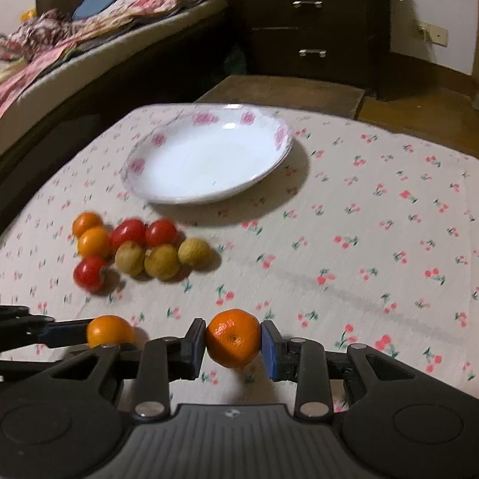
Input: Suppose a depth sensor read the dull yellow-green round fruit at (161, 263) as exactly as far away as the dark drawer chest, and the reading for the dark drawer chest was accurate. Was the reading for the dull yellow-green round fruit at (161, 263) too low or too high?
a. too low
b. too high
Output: b
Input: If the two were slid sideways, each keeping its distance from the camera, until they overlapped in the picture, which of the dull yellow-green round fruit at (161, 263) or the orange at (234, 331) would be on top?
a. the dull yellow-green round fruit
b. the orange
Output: b
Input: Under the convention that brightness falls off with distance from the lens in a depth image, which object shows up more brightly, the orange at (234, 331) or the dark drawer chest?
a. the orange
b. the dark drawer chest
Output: a
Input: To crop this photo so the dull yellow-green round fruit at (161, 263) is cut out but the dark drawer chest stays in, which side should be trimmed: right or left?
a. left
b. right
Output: a
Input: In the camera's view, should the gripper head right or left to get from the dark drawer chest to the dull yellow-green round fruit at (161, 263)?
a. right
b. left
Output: b
